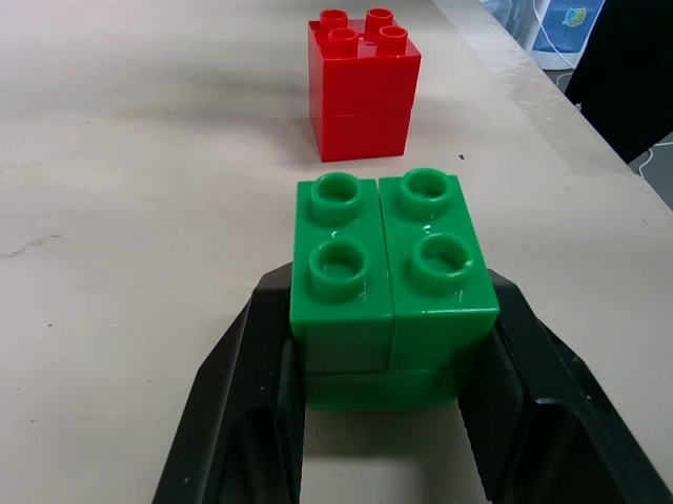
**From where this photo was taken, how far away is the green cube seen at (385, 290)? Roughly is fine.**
Close to 7 centimeters.

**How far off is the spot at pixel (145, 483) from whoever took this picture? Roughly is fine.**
8 centimeters or so.

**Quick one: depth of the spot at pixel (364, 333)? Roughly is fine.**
Its depth is about 7 centimeters.

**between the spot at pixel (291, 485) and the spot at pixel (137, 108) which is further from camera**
The spot at pixel (137, 108), it's more distant.

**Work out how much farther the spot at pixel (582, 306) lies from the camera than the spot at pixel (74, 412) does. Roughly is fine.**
2 centimeters.

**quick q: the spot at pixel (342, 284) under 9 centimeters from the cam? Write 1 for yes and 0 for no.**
1

